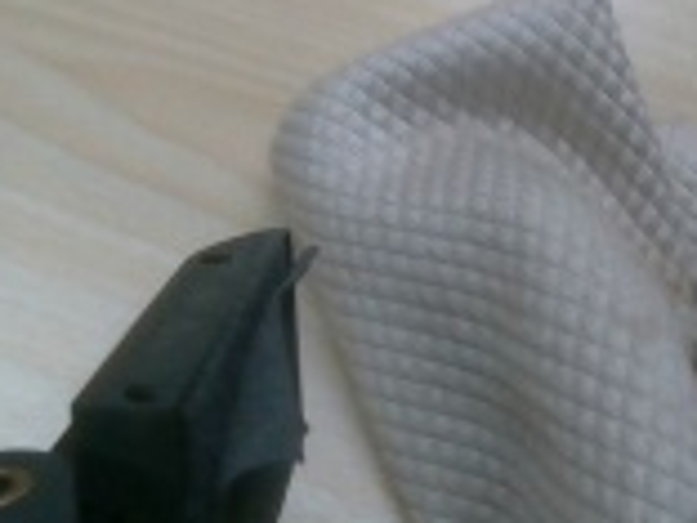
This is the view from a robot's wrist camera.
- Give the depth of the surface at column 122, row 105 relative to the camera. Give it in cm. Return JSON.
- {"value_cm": 17}
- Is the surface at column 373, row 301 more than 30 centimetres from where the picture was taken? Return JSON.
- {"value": false}
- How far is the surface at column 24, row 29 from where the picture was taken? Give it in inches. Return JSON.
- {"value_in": 7}
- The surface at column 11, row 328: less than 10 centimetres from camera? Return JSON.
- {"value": false}
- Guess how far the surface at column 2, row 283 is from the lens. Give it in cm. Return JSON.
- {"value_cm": 15}
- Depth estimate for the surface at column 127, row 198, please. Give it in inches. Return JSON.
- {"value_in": 6}
